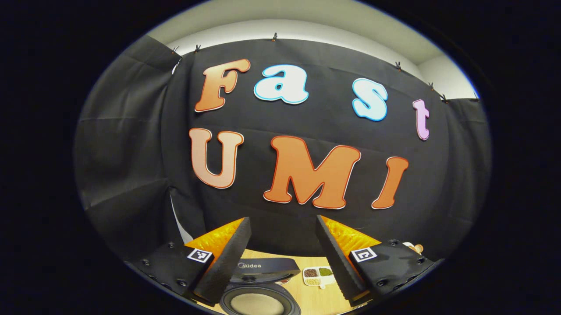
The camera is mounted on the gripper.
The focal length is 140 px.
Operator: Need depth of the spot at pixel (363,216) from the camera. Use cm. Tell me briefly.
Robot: It's about 54.9cm away.
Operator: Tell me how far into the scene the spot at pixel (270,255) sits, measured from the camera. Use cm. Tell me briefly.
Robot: 59.8cm or so.
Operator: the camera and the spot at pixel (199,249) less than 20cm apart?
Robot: Yes.
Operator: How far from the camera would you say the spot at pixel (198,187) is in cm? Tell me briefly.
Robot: 69.6cm or so.
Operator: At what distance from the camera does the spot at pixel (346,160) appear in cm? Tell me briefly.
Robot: Its depth is about 51.8cm.
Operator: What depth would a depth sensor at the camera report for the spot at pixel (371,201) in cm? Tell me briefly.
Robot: Maybe 53.6cm.
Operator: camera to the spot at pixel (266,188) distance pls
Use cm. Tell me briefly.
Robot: It's roughly 57.7cm from the lens.
